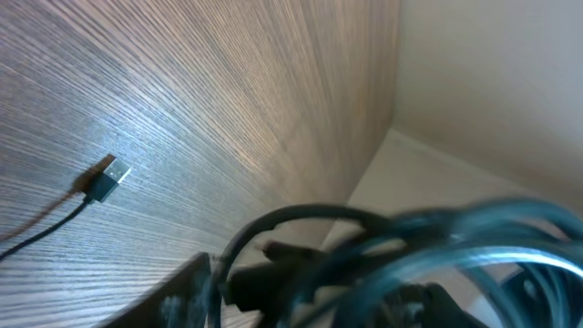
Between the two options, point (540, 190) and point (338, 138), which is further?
point (540, 190)

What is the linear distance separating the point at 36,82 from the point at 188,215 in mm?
171

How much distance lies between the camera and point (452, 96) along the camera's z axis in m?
0.656

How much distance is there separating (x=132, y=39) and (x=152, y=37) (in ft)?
0.042

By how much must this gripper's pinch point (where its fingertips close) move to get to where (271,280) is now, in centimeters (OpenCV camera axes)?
(-0.6, 0.5, 0.3)

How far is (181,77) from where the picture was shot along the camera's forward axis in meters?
0.207

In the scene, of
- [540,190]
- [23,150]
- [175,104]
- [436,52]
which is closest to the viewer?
[23,150]

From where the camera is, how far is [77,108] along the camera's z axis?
0.160 metres

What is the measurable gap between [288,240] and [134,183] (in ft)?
1.272

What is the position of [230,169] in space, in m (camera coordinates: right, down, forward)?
(-0.063, 0.006, 0.309)

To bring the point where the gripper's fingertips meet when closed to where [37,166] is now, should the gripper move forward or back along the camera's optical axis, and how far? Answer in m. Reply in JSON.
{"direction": "forward", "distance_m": 0.062}

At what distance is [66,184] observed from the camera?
17.4cm

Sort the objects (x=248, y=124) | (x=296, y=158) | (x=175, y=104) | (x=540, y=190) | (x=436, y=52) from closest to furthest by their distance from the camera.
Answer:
(x=175, y=104), (x=248, y=124), (x=296, y=158), (x=436, y=52), (x=540, y=190)

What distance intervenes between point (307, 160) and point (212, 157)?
22.3 centimetres

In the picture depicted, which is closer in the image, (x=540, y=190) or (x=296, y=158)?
(x=296, y=158)

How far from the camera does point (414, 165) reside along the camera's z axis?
89.6 centimetres

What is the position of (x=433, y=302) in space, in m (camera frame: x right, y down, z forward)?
(0.030, 0.030, 0.063)

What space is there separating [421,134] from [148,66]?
0.843m

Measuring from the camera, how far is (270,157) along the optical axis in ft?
1.204

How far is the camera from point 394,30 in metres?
0.540

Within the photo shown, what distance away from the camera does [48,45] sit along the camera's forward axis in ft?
0.452

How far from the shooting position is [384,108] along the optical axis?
0.757m

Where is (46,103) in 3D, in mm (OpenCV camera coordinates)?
(-124, -31, 148)

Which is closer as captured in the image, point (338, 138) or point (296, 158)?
point (296, 158)

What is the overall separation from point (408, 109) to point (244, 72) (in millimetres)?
654

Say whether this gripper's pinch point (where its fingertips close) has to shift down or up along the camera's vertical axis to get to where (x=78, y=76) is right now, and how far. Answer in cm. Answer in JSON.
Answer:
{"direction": "up", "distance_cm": 8.0}

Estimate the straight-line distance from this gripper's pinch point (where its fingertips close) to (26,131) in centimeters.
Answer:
14.9
